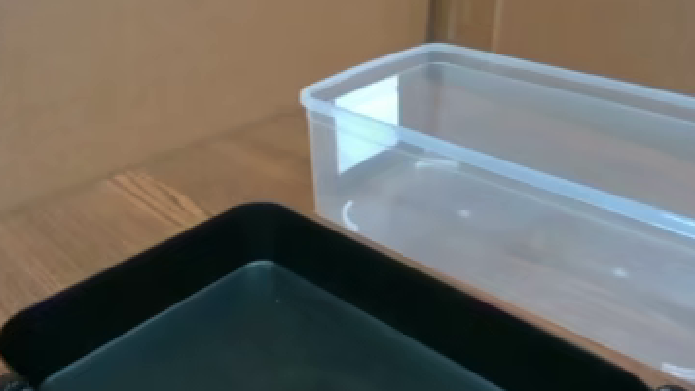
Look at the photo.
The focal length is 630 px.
Q: Tell me the distance between the surface at (205, 390) and the surface at (604, 43). I need it in inches. A rough figure will do.
A: About 21 inches
Q: Depth estimate for the surface at (174, 55), please. I need it in inches. A rough figure will do.
A: About 22 inches
Q: Estimate how far from the lens the surface at (265, 191) is. I need it in inches. A rough figure will do.
A: About 21 inches
Q: Taking depth into account, what's the distance between the surface at (394, 90) and the surface at (281, 362)? I need it in inches. A rough figure will do.
A: About 10 inches
Q: Let me know the depth of the surface at (205, 390). I need it in inches. A rough figure will do.
A: About 13 inches
Q: Find out if the surface at (398, 380) is farther than 20 inches from the camera
Reply YES or NO.
A: NO
Q: Does the surface at (281, 362) or the surface at (394, 90) sit farther from the camera?
A: The surface at (394, 90)
Q: Measure how far the surface at (265, 191) and the surface at (398, 380) are from each other. I need it in inches. A rough figure will do.
A: About 9 inches
